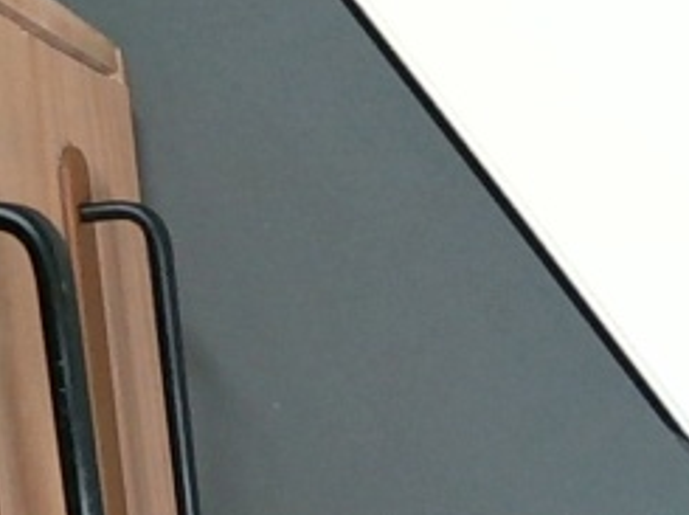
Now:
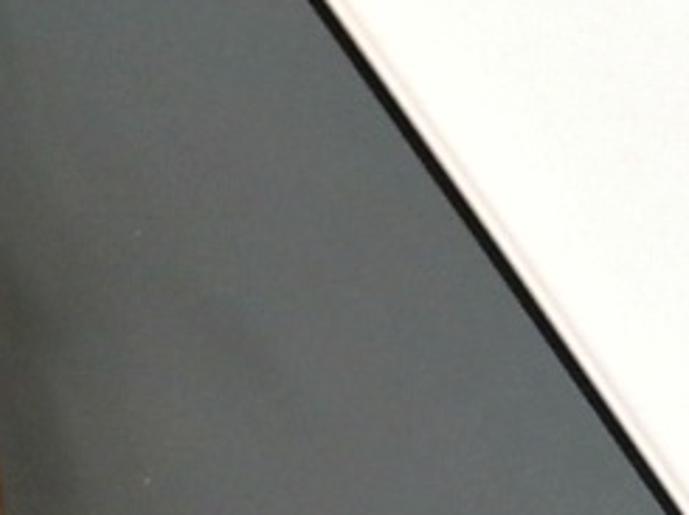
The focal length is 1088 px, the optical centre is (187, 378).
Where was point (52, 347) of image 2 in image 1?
[203, 308]
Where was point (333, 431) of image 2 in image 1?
[409, 360]
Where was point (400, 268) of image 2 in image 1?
[454, 240]
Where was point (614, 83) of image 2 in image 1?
[600, 103]
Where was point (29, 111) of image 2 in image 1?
[184, 139]
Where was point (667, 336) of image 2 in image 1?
[647, 280]
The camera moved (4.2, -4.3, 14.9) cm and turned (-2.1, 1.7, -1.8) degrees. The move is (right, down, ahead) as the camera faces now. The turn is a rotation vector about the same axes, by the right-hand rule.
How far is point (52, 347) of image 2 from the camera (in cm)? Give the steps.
In image 1: (203, 308)
Lens distortion: small
Corrected for the turn = (203, 308) rotated by (2.1, -1.7, 1.8) degrees = (174, 268)
Shift in x = 174 - 52 = 122 px
Pixels from centre = 174 - 187 = -13 px
Depth = (focal length · move right - pixels from centre · move ahead) / shift = (1088 · 4.2 - (-13) · 14.9) / 122 = (4569.6 - (-193.7)) / 122 = 4763.3 / 122 = 39.0 cm
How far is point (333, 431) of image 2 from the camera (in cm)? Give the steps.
In image 1: (409, 360)
Lens distortion: small
Corrected for the turn = (409, 360) rotated by (2.1, -1.7, 1.8) degrees = (377, 327)
Shift in y = 327 - 431 = -104 px
Pixels from centre = 327 - 378 = -51 px
Depth = (focal length · move down - pixels from centre · move ahead) / shift = (1088 · (-4.3) - (-51) · 14.9) / (-104) = (-4678.4 - (-759.9)) / (-104) = -3918.5 / (-104) = 37.7 cm
